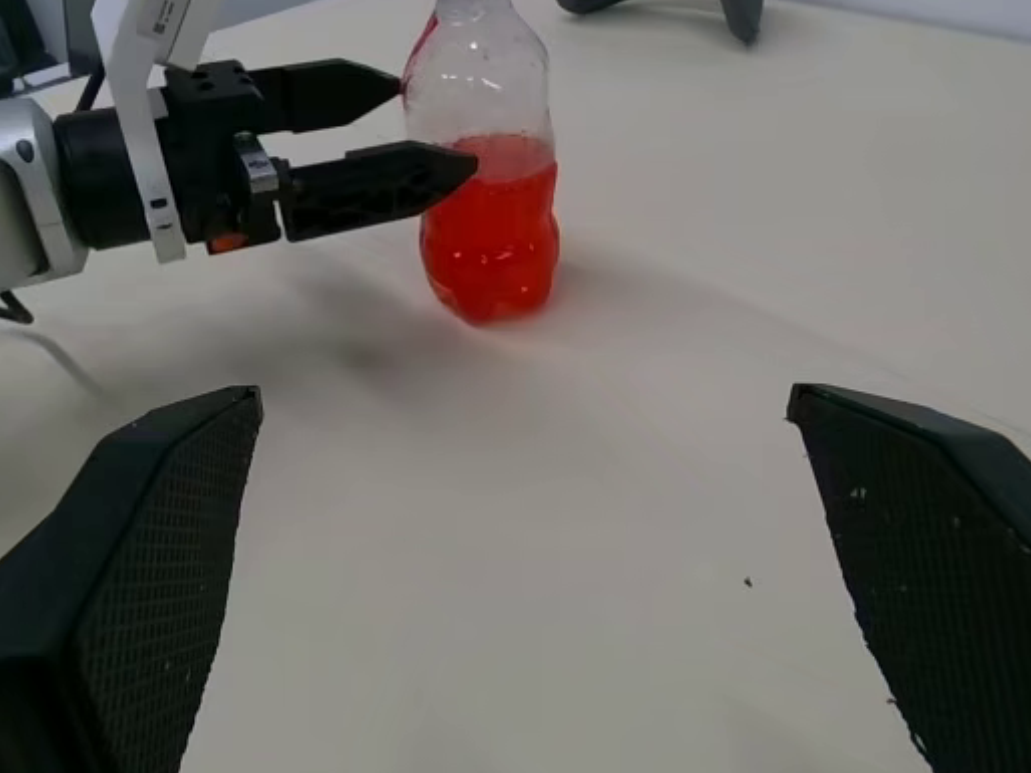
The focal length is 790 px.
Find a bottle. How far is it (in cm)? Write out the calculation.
Pixel: (478, 63)
Endpoints: (407, 124), (547, 111)
Size in pixels = √((547 − 407)² + (124 − 111)²) = 141 px
True size ≈ 5.3 cm
Depth = focal length × true size ÷ size in pixels = 790 × 5.3 ÷ 141 = 29.7 cm
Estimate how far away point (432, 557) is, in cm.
25.7
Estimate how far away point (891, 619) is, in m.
0.081
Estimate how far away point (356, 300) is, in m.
0.368
